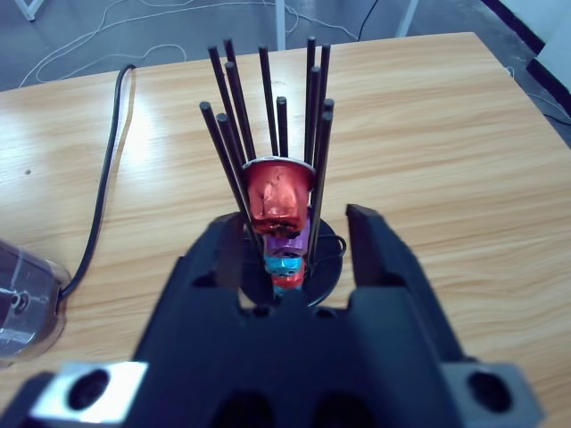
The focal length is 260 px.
The spot at pixel (x=321, y=37) is at a depth of 1774 mm.
The spot at pixel (x=481, y=201) is at a depth of 300 mm.
The capsule holder at (x=277, y=178) is at a depth of 108 mm.
The spot at pixel (x=281, y=34) is at a depth of 1430 mm.
The spot at pixel (x=141, y=48) is at a depth of 1740 mm.
The spot at pixel (x=125, y=336) is at a depth of 241 mm.
From where the picture was taken, the spot at pixel (x=349, y=60) is about 415 mm away.
The spot at pixel (x=557, y=180) appears at a camera distance of 310 mm.
